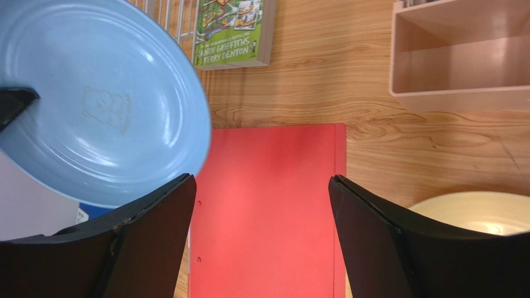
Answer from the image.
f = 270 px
Distance check: which is farther from the gripper's fingertips, the green Treehouse book or the pale yellow plate @ x=490, y=212?
[1] the green Treehouse book
[2] the pale yellow plate
Answer: 1
is the robot hand on the right or left of the light blue plate @ x=111, y=135 in this shot?
[1] left
[2] right
Answer: 2
To get to the green Treehouse book, which way along the depth axis does the light blue plate @ x=111, y=135 move, closer to the camera or farther from it?
[1] closer
[2] farther
Answer: 2
The green Treehouse book won't move. To reach it, does the light blue plate @ x=111, y=135 go up or down in the image?
[1] up
[2] down
Answer: 1
